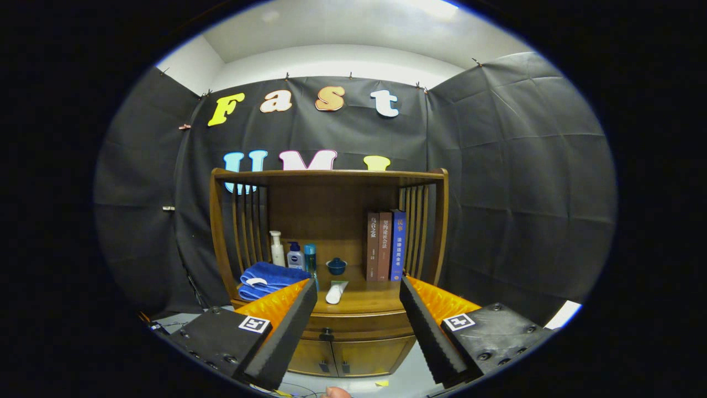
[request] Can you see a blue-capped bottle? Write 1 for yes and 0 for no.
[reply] 1
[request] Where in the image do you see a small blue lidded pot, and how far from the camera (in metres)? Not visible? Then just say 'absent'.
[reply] (336, 266), 0.60 m
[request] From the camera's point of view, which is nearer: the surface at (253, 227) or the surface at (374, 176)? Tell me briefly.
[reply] The surface at (374, 176) is nearer.
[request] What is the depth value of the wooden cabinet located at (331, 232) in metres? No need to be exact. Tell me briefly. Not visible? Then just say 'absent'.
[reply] I'd estimate 0.71 m.
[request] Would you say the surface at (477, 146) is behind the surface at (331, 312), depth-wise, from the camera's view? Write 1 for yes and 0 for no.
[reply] 1
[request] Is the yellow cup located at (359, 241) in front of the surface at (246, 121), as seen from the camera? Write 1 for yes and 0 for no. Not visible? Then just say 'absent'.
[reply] absent
